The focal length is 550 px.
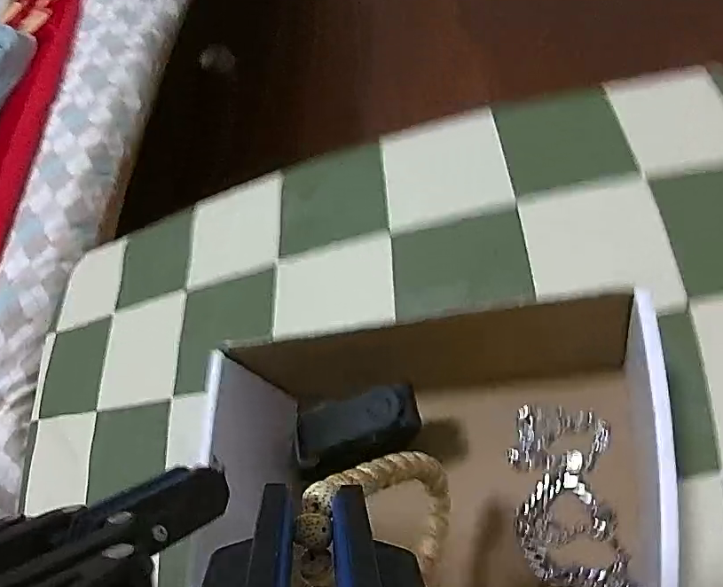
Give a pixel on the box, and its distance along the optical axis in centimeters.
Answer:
(657, 470), 14.9 centimeters

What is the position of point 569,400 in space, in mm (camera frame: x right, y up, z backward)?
(97, -47, -237)

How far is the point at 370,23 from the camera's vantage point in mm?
1234

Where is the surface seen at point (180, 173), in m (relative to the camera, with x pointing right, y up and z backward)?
(-0.426, 0.297, -1.242)

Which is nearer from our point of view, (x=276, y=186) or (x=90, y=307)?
(x=276, y=186)

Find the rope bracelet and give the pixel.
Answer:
(409, 483)

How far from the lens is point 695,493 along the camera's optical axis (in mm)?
195

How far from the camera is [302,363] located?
24.5 cm

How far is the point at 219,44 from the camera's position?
147.9 centimetres

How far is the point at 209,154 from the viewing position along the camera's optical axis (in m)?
1.223

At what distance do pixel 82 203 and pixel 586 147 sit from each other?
51.0 cm

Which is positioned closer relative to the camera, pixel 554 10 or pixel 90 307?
pixel 90 307

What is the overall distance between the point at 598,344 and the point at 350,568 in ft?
0.554

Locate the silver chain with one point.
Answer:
(569, 501)

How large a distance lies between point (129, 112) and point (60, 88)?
12.4 centimetres

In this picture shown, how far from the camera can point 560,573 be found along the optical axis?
0.661ft

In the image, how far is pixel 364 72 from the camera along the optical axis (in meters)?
1.142

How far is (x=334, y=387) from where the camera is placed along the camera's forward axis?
265 mm

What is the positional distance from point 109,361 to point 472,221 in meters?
0.277

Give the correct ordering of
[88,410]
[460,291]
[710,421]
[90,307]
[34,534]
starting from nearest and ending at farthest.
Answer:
[34,534] → [710,421] → [460,291] → [88,410] → [90,307]
